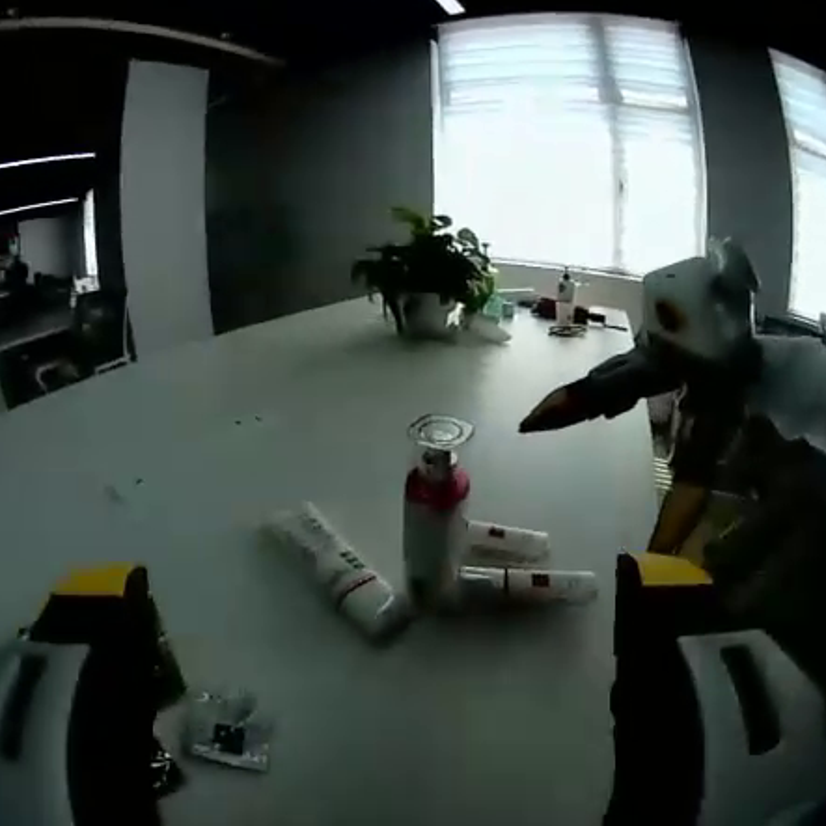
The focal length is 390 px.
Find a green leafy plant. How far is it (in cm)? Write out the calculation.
Position in the image: (440, 261)
Endpoints: (383, 245), (478, 311)
Size in pixels = √((478 - 383)² + (311 - 245)²) = 116 px
Actual size ≈ 32.6 cm
Depth = focal length · actual size / size in pixels = 390 · 32.6 / 116 = 109.6 cm
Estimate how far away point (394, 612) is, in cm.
27.1
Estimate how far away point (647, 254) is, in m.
1.878
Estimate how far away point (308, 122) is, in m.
2.710
